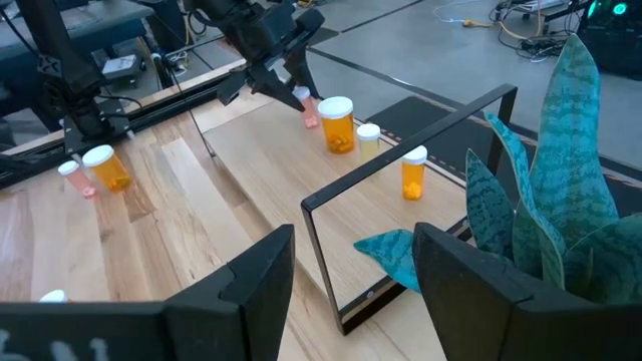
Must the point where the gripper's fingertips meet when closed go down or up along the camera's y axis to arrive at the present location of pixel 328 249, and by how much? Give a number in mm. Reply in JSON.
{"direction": "down", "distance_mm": 51}

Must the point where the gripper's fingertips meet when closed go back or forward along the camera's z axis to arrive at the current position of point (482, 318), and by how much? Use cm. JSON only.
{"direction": "back", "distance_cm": 4.3}

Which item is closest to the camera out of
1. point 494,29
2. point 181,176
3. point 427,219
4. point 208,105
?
point 427,219

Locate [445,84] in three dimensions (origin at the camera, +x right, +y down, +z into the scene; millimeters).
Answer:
(891, -720, 2399)

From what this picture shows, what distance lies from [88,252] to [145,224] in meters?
0.080

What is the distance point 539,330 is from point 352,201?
32.9 centimetres

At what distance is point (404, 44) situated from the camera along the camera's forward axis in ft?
10.162

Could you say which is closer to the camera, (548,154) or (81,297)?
(548,154)

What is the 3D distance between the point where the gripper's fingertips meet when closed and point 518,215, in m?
0.132

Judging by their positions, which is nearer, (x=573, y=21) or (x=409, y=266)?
(x=409, y=266)

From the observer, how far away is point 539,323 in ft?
0.168

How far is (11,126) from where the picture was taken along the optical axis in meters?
1.117

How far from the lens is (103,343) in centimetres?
3.6

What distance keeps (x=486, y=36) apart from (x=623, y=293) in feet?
10.985

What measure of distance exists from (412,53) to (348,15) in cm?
155.9

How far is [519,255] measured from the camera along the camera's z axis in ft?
0.643

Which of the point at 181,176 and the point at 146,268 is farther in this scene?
the point at 181,176

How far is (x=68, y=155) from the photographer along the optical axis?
25.24 inches

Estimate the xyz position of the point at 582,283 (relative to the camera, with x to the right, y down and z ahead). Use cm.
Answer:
(15.4, 6.1, 19.2)

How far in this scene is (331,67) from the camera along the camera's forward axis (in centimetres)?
294.5

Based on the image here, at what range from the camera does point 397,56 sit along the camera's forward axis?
290.5cm

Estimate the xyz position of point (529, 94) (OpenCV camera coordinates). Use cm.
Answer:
(134.3, -57.6, 212.7)

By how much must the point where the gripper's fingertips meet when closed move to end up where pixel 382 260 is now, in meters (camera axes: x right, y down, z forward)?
(0.014, 0.014, 0.028)

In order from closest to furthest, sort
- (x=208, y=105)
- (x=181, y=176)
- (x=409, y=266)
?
1. (x=409, y=266)
2. (x=181, y=176)
3. (x=208, y=105)

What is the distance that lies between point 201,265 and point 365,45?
3235 millimetres

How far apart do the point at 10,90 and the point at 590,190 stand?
133.3 cm

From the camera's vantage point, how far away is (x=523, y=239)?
7.58 inches
